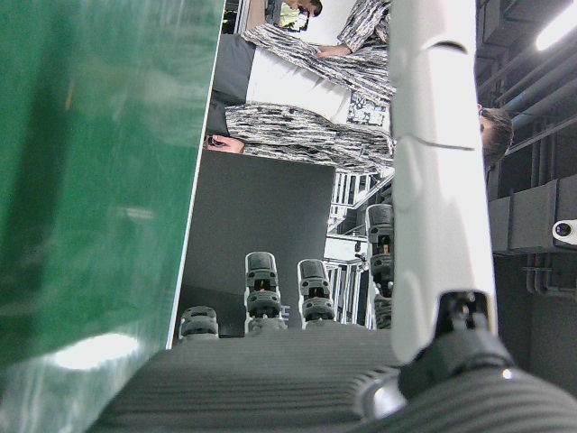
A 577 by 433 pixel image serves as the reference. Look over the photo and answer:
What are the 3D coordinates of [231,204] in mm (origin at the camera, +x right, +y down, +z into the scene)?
(-82, -22, 590)

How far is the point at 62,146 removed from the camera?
0.289 feet

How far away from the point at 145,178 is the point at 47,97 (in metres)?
0.09

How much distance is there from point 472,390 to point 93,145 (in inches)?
3.85

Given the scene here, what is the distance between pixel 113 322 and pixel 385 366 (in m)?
0.10

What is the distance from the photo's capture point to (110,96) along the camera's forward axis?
0.11 m

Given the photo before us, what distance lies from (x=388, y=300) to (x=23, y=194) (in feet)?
0.42

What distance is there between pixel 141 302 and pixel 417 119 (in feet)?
0.55

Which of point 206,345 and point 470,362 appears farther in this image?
point 206,345

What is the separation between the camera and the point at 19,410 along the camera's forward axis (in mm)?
88

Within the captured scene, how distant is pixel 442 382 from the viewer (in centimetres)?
6.7

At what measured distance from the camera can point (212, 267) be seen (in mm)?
588

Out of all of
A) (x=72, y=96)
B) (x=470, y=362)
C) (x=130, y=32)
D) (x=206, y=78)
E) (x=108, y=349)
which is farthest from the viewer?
(x=206, y=78)

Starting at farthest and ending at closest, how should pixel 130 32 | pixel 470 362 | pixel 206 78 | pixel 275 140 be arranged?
pixel 275 140, pixel 206 78, pixel 130 32, pixel 470 362

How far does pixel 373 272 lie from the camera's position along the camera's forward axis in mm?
172

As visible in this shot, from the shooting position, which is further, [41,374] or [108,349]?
[108,349]

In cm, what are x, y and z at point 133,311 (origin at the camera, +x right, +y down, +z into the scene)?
(-6.7, 4.0, 18.1)

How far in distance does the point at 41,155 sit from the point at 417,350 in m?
0.08

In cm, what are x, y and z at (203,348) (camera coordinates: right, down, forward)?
(-1.9, 2.9, 9.4)

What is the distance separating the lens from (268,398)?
0.08 m

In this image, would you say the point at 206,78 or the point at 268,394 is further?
the point at 206,78

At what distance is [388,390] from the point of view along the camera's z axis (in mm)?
79

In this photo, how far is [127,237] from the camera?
151 millimetres
